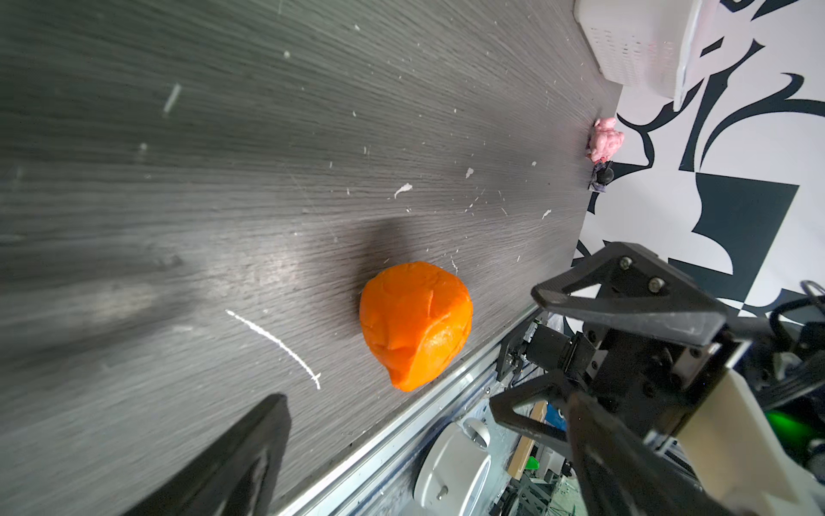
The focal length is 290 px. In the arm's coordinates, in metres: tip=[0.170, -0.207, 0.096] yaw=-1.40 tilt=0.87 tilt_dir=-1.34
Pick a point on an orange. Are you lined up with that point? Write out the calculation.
Orange: at (417, 305)
Spot straight below the gripper: (293, 310)
Offset right in the image ≈ 0.038 m
Offset up in the image ≈ 0.004 m
Image right, in the arm's axes = (cos(yaw), sin(yaw)) = (cos(-1.40), sin(-1.40)) = (0.170, -0.985)
Image up, in the arm's axes = (-sin(yaw), cos(yaw)) = (0.985, 0.170)
Move = offset right · image right + offset up · image up = 0.038 · (0.170, -0.985) + 0.004 · (0.985, 0.170) = (0.010, -0.037) m
New position = tip + move = (0.170, -0.207) + (0.010, -0.037) = (0.180, -0.244) m
Length of the move = √(0.010² + (-0.037)²) = 0.038 m
Lined up (within 0.02 m)? 0.038 ≥ 0.02, so no
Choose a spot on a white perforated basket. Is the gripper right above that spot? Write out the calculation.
White perforated basket: at (643, 35)
Spot straight below the gripper: (293, 310)
Offset right in the image ≈ 0.323 m
Offset up in the image ≈ 0.142 m
Image right, in the arm's axes = (cos(yaw), sin(yaw)) = (cos(-1.40), sin(-1.40)) = (0.170, -0.985)
Image up, in the arm's axes = (-sin(yaw), cos(yaw)) = (0.985, 0.170)
Move = offset right · image right + offset up · image up = 0.323 · (0.170, -0.985) + 0.142 · (0.985, 0.170) = (0.195, -0.294) m
New position = tip + move = (0.170, -0.207) + (0.195, -0.294) = (0.365, -0.501) m
Length of the move = √(0.195² + (-0.294)²) = 0.353 m
Lined up (within 0.02 m)? 0.353 ≥ 0.02, so no
